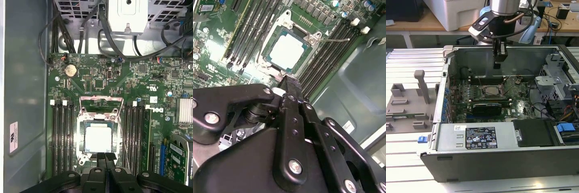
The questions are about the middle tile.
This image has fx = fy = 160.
Question: whats closer to the camera the surface at (245, 150) or the surface at (245, 75)
Answer: Looks like the surface at (245, 150).

Question: How far is the surface at (312, 23) from me, looking through this camera? Give it in inches. Round it.
Answer: It's roughly 10 inches from the lens.

Question: Can you tell if the surface at (204, 134) is closer to the camera than the surface at (238, 45)? Yes or no?
Answer: yes

Question: The thin lever at pixel (333, 40): more than 4 inches from the lens or not? Yes or no?
Answer: yes

